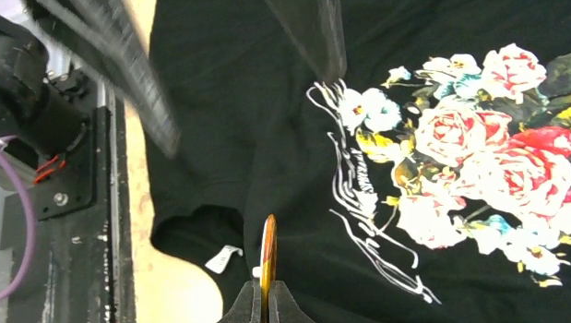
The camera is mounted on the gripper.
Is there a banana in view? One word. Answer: No
Estimate the camera's range to the point at (425, 305). A rough figure will do. Answer: 28 centimetres.
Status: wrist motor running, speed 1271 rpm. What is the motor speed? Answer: 1271 rpm
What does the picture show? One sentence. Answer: A black piece of fabric with a colorful floral print and white lettering lies spread out beneath a robot gripper, with dark machinery at the left.
Where along the depth axis is the point at pixel (267, 256), counting from the camera? A rough figure will do. Answer: 14 centimetres.
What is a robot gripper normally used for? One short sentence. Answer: It is used for grasping and moving objects.
In this picture, how far from the camera is the point at (283, 63)? A rough figure will do. Answer: 42 centimetres.
